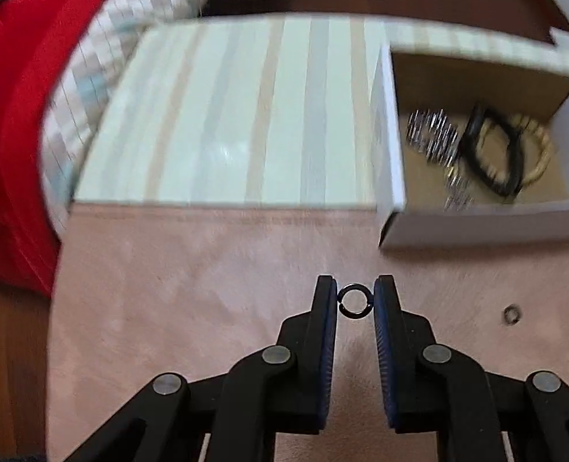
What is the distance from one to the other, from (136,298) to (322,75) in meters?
0.239

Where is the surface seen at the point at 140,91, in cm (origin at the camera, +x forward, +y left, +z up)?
(30.7, 14.4, 12.8)

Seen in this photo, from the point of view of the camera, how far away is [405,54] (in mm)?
213

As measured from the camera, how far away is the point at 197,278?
244mm

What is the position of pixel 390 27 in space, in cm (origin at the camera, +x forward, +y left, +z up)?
(31.0, -10.2, 20.9)

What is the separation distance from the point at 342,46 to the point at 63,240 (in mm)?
310

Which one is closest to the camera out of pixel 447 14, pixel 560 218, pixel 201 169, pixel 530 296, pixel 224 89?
pixel 560 218

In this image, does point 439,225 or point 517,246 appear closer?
point 439,225

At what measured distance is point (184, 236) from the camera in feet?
0.836

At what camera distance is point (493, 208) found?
166mm

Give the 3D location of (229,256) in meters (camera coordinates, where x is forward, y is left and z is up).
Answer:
(0.247, 0.039, -0.018)

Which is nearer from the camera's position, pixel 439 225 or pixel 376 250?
pixel 439 225

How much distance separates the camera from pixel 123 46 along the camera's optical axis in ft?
1.031

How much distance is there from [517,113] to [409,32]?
14.0 centimetres

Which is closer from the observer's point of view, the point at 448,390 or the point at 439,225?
the point at 448,390

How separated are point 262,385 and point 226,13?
1183 mm

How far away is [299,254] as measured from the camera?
9.55 inches

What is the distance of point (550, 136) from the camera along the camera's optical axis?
25.1 centimetres

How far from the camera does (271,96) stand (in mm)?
290

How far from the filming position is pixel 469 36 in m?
0.300

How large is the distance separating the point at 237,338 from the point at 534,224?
0.206m

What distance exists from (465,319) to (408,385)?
0.171 m

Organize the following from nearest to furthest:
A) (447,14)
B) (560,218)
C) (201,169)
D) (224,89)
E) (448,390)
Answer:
(448,390), (560,218), (201,169), (224,89), (447,14)
